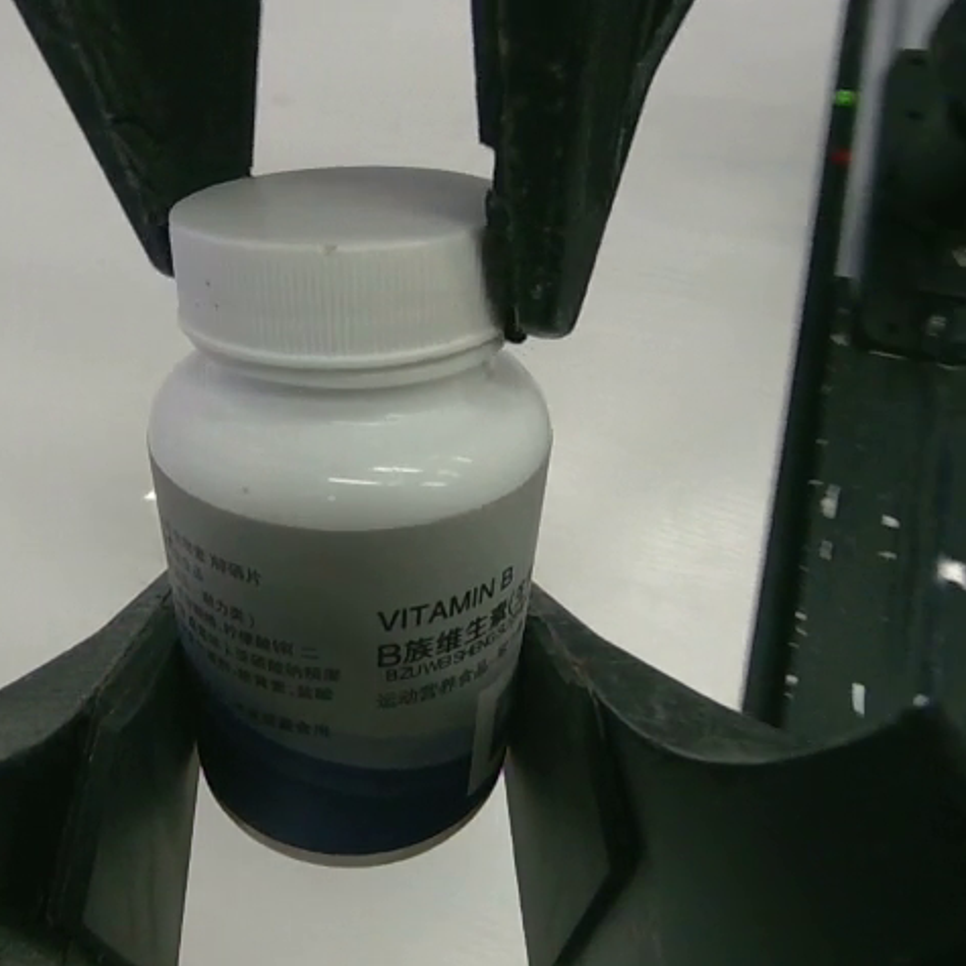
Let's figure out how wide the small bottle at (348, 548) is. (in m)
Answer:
Maybe 0.045 meters.
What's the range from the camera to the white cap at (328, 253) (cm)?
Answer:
Around 7.2 centimeters.
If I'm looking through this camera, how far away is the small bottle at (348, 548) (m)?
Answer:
The depth is 0.082 meters.
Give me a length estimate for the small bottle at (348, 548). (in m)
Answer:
0.090 meters, roughly.
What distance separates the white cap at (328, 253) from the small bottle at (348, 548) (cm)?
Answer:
Somewhere around 2.9 centimeters.
